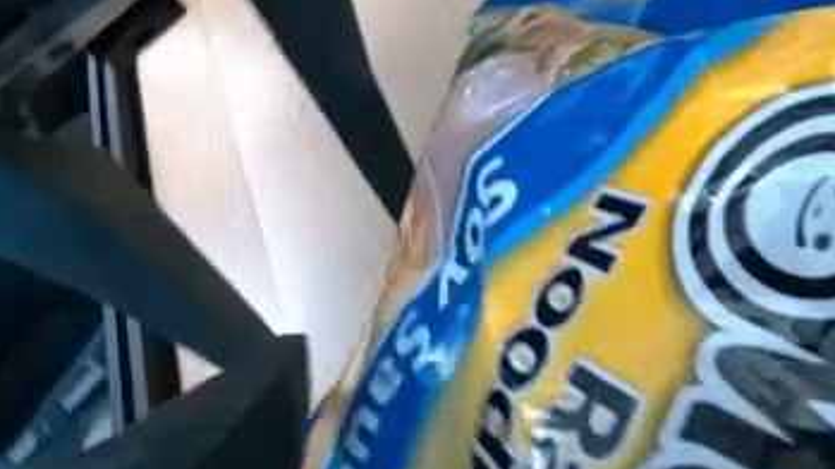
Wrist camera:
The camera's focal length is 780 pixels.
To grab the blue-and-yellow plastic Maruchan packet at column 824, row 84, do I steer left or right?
right

